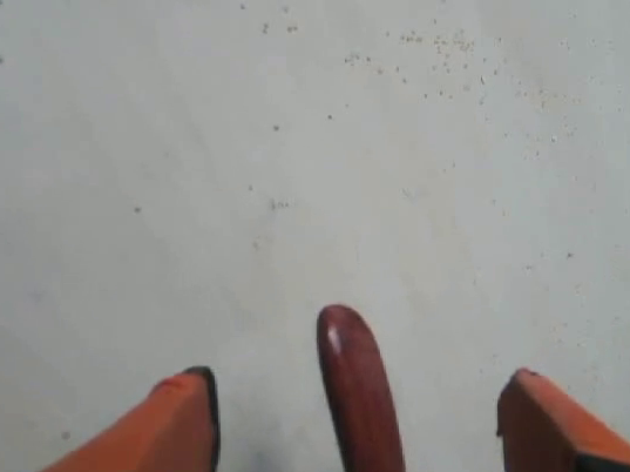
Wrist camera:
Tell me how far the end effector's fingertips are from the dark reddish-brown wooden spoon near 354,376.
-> 0.3 inches
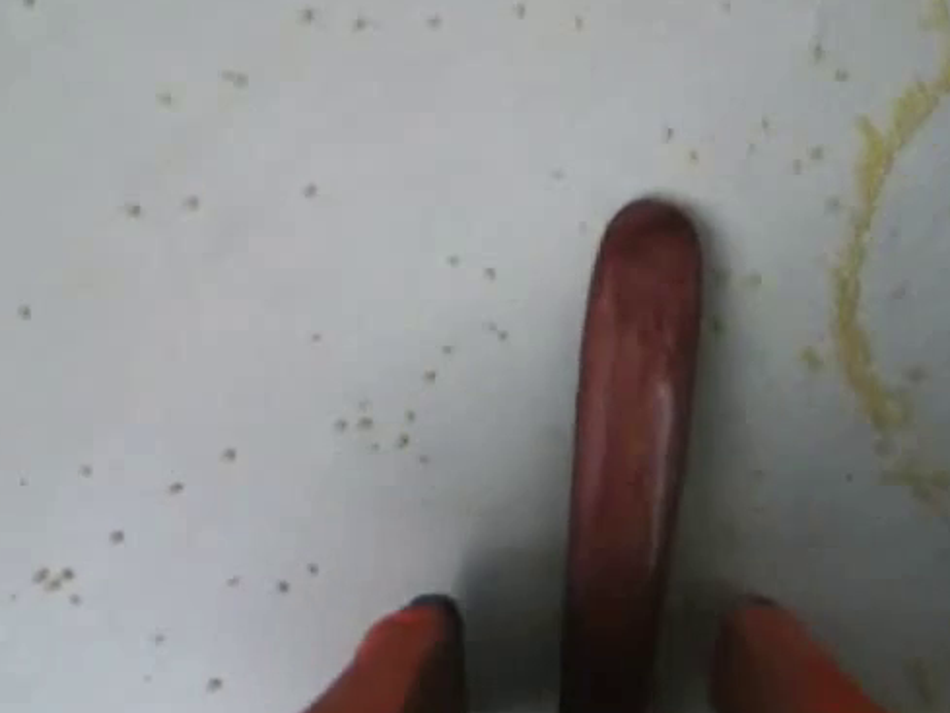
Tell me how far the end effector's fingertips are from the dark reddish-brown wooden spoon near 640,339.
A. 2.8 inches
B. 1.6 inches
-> B
